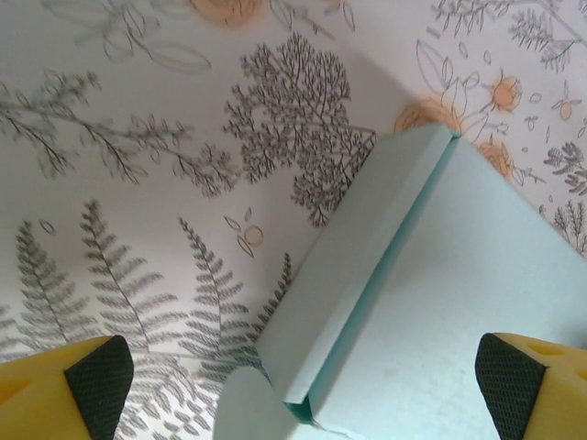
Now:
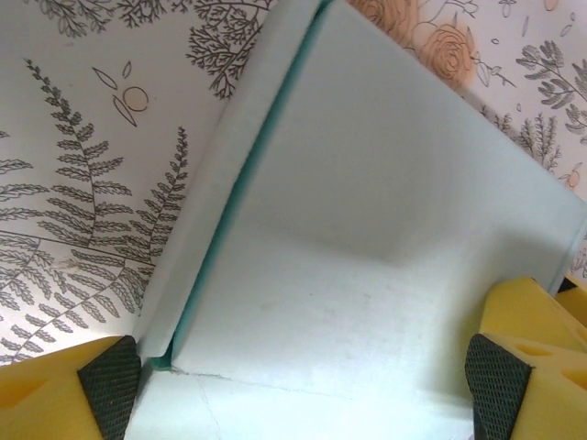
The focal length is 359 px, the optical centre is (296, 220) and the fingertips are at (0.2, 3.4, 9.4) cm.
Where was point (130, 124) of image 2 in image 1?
[249, 256]
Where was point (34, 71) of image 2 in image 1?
[183, 226]
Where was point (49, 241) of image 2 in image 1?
[186, 357]
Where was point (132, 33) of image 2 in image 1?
[252, 187]
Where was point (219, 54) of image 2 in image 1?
[315, 193]
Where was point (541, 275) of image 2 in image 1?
out of view
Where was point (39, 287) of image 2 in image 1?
[176, 397]
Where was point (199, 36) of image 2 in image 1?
[300, 182]
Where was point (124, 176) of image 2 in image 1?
[243, 297]
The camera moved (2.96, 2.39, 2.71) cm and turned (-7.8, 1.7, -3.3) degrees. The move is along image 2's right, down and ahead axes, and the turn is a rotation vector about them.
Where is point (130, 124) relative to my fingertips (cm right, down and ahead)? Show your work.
Same point in image 1: (249, 256)
Lens distortion: small
With the camera's turn undone = (249, 256) rotated by (7.8, -1.7, 3.3) degrees = (238, 204)
Parallax in x = 238 - 130 = 108 px
Pixels from centre = 238 - 296 = -58 px
Depth = (focal length · move right - pixels from centre · move ahead) / parallax = (359 · 2.96 - (-58) · 2.71) / 108 = (1062.64 - (-157.18)) / 108 = 1219.82 / 108 = 11.3 cm
Right of the camera = (x - centre x) · depth / focal length = (130 - 296) · 11.3 / 359 = -5.2 cm
Down from the camera = (y - centre y) · depth / focal length = (124 - 220) · 11.3 / 359 = -3.0 cm
Offset = (right, down, depth) - fingertips = (-5.2, -3.0, 11.3) - (0.2, 3.4, 9.4) = (-5.4, -6.4, 1.9) cm
Between the fingers? no
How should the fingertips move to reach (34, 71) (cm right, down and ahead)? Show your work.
Same point in image 1: (183, 226)
Lens distortion: small
With the camera's turn undone = (183, 226) rotated by (7.8, -1.7, 3.3) degrees = (171, 170)
Parallax in x = 171 - 34 = 137 px
Pixels from centre = 171 - 296 = -125 px
Depth = (focal length · move right - pixels from centre · move ahead) / parallax = (359 · 2.96 - (-125) · 2.71) / 137 = (1062.64 - (-338.75)) / 137 = 1401.39 / 137 = 10.2 cm
Right of the camera ≈ -7.6 cm
Down from the camera ≈ -4.3 cm
Offset = (right, down, depth) - fingertips = (-7.6, -4.3, 10.2) - (0.2, 3.4, 9.4) = (-7.8, -7.7, 0.8) cm
Between the fingers? no
